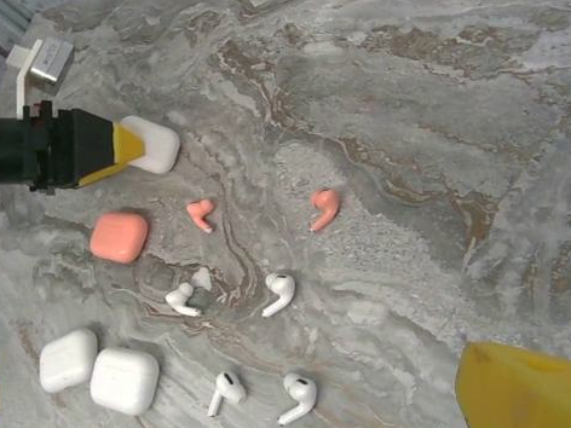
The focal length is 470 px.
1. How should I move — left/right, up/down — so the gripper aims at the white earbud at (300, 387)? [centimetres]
5 cm right, 15 cm down
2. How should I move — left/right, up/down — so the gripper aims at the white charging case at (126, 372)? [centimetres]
7 cm left, 20 cm down
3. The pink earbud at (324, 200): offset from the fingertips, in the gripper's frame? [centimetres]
7 cm right, 7 cm down, 22 cm forward
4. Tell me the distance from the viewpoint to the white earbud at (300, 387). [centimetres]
28 cm
